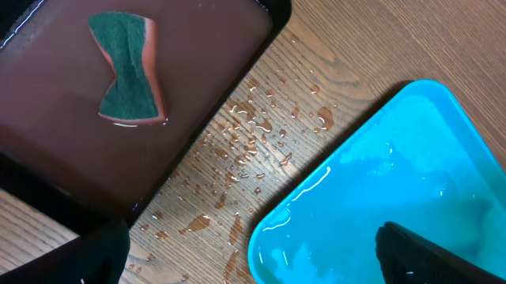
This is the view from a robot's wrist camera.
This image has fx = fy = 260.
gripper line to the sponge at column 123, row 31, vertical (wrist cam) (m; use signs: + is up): 0.063
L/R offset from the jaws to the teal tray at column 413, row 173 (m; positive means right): 0.191
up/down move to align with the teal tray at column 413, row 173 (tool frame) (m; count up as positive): -0.094
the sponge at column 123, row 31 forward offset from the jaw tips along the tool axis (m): 0.158
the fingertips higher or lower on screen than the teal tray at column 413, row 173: lower
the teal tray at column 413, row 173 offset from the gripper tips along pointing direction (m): 0.186
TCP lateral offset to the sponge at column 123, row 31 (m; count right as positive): -0.107
